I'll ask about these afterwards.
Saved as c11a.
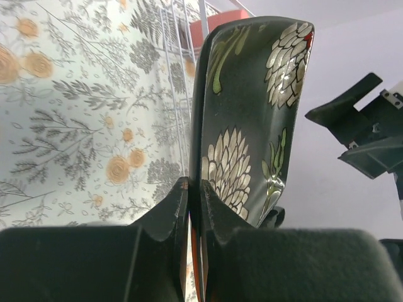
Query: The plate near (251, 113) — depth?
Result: The camera is 20.1 centimeters from the plate near (251, 113).
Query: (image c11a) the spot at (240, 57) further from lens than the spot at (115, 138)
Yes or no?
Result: No.
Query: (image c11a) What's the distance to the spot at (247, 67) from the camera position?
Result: I'd estimate 16.7 centimeters.
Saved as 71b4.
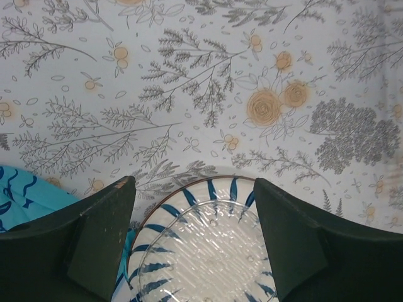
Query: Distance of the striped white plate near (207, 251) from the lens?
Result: 26.8 centimeters.
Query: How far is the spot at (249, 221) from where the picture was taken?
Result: The camera is 27.3 centimeters from the spot at (249, 221).
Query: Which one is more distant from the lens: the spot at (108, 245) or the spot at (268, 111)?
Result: The spot at (268, 111) lies farther out.
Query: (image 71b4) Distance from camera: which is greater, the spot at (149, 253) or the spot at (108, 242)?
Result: The spot at (149, 253) lies farther out.
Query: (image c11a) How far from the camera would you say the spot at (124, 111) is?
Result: Around 37.0 centimeters.
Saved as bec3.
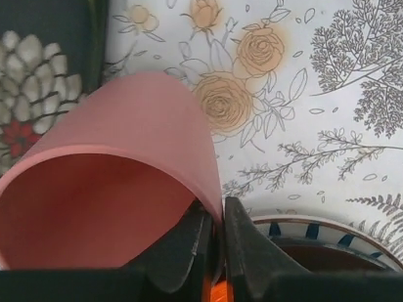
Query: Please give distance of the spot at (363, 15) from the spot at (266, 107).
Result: Around 7.6 centimeters.
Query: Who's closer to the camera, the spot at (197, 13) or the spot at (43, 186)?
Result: The nearer one is the spot at (43, 186).
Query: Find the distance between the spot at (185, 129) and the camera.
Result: 14.7 centimeters, roughly.
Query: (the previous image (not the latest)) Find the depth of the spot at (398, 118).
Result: Approximately 30.5 centimeters.
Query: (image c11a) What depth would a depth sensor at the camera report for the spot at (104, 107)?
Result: Around 34.0 centimeters.
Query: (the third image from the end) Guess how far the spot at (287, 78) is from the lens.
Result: Close to 23.0 centimeters.
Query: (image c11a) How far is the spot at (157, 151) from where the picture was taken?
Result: Somewhere near 42.9 centimeters.
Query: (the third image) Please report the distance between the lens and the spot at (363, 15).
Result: Roughly 20.9 centimeters.
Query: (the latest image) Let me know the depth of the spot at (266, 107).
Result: About 23.8 centimeters.
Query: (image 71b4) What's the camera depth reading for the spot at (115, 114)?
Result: The depth is 24.2 centimeters.
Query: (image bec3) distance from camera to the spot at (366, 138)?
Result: Close to 23.7 centimeters.
